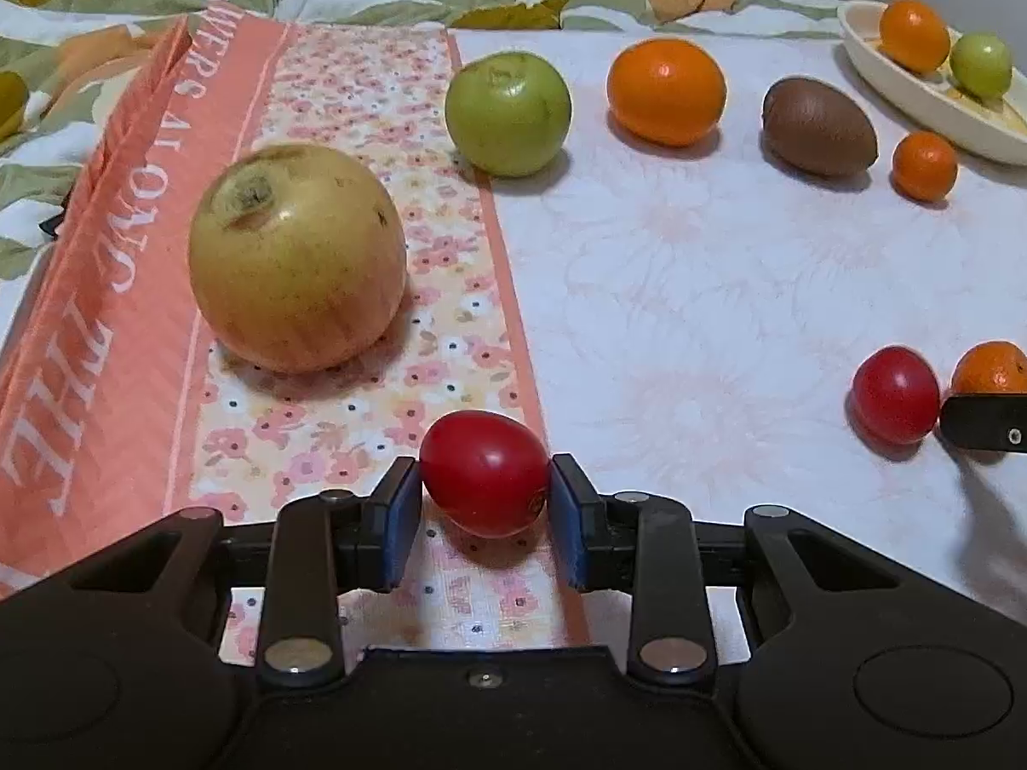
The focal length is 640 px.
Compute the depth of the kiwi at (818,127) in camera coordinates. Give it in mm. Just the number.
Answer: 255
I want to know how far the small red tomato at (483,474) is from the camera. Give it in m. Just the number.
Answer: 0.139
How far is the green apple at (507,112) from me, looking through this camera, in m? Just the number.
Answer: 0.238
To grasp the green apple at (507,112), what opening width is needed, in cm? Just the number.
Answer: 5.1
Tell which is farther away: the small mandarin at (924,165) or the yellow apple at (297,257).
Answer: small mandarin
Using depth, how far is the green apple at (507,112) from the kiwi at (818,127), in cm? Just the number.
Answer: 14.7
